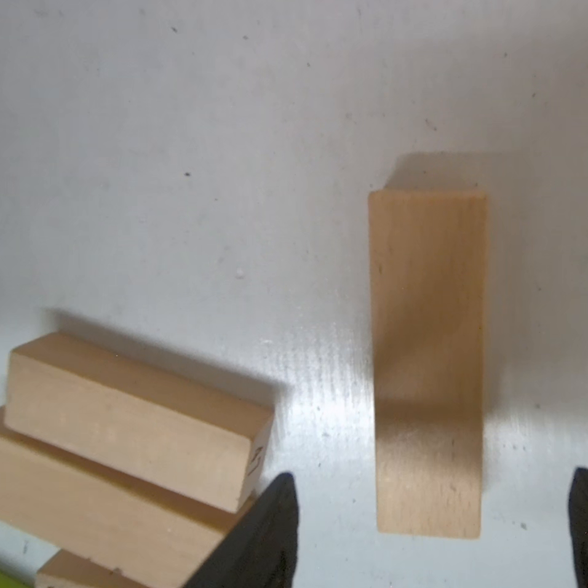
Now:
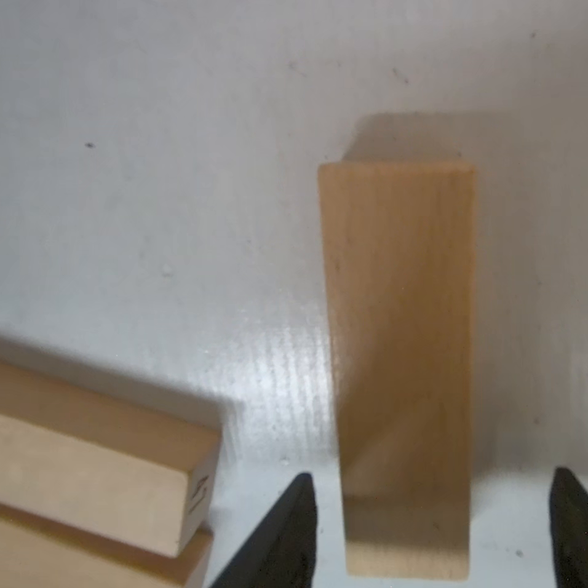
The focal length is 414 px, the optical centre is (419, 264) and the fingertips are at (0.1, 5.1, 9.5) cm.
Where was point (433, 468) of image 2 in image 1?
[452, 441]
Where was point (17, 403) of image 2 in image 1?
[116, 379]
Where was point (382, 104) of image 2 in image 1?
[416, 146]
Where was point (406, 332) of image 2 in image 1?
[433, 322]
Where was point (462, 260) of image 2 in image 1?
[477, 266]
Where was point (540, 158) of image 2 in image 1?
[540, 188]
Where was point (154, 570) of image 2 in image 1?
[215, 524]
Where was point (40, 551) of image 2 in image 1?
[124, 505]
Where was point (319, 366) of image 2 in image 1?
[358, 355]
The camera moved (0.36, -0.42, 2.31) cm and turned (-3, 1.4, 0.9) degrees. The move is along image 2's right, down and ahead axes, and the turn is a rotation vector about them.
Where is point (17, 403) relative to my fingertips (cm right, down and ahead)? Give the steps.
Same point in image 1: (116, 379)
Lens distortion: small
Corrected for the turn = (116, 379) rotated by (3, -1.4, -0.9) degrees = (106, 363)
Disparity in x = 106 - 17 = 89 px
Pixels from centre = 106 - 419 = -313 px
Depth = (focal length * move right - pixels from centre * move ahead) / disparity = (414 * 0.36 - (-313) * 2.31) / 89 = (149.04 - (-723.03)) / 89 = 872.07 / 89 = 9.8 cm
Right of the camera: about -9.6 cm
Down from the camera: about 3.1 cm
From the fingertips = (right, down, depth) - fingertips = (-9.6, 3.1, 9.8) - (0.1, 5.1, 9.5) = (-9.7, -2.0, 0.3) cm
Between the fingers? no
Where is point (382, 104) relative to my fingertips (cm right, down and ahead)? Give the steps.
Same point in image 1: (416, 146)
Lens distortion: small
Corrected for the turn = (416, 146) rotated by (3, -1.4, -0.9) degrees = (404, 122)
Disparity in x = 404 - 382 = 22 px
Pixels from centre = 404 - 419 = -15 px
Depth = (focal length * move right - pixels from centre * move ahead) / disparity = (414 * 0.36 - (-15) * 2.31) / 22 = (149.04 - (-34.65)) / 22 = 183.69 / 22 = 8.3 cm
Right of the camera: about -0.8 cm
Down from the camera: about -3.0 cm
From the fingertips = (right, down, depth) - fingertips = (-0.8, -3.0, 8.3) - (0.1, 5.1, 9.5) = (-0.9, -8.1, -1.2) cm
Between the fingers? no
